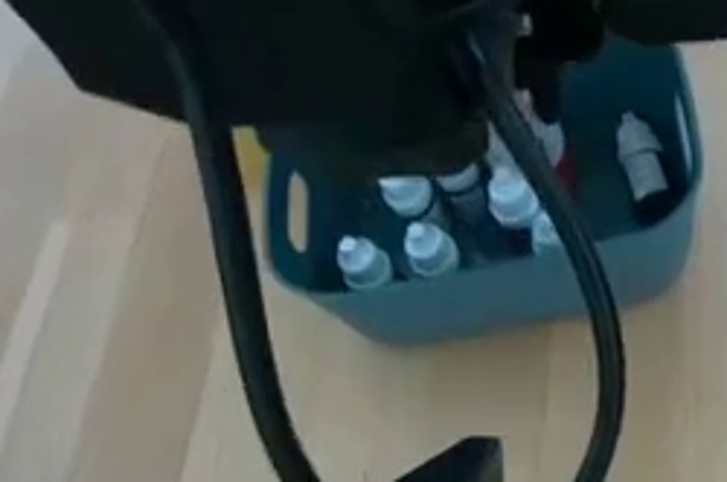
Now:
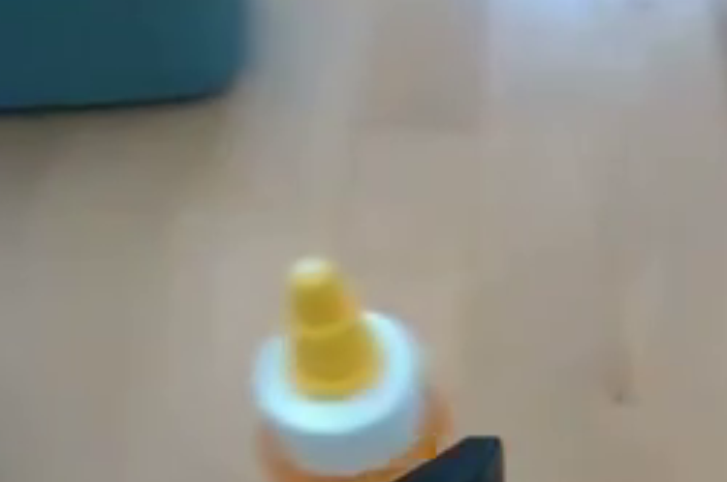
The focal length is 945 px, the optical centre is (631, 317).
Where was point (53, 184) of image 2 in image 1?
[553, 397]
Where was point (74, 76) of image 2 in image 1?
[559, 302]
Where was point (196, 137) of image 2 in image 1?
[659, 331]
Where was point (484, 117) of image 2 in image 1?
out of view
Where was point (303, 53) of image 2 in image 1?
out of view
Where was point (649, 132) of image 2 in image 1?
out of view
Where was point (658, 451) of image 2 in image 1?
out of view
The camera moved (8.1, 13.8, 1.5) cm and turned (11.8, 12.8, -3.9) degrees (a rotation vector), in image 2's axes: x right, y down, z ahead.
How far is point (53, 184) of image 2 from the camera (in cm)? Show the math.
Match in image 1: (553, 397)
Lens distortion: small
Corrected for the turn = (553, 397) rotated by (-11.8, -12.8, 3.9) degrees = (311, 595)
Parallax in y = 595 - 184 = 411 px
Pixels from centre = 595 - 317 = 278 px
Depth = (focal length · move down - pixels from centre · move ahead) / parallax = (945 · 13.8 - 278 · 1.5) / 411 = (13041 - 417) / 411 = 12624 / 411 = 30.7 cm
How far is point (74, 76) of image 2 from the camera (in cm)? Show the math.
Match in image 1: (559, 302)
Lens distortion: small
Corrected for the turn = (559, 302) rotated by (-11.8, -12.8, 3.9) degrees = (330, 490)
Parallax in y = 490 - 76 = 414 px
Pixels from centre = 490 - 317 = 173 px
Depth = (focal length · move down - pixels from centre · move ahead) / parallax = (945 · 13.8 - 173 · 1.5) / 414 = (13041 - 259.5) / 414 = 12781.5 / 414 = 30.9 cm
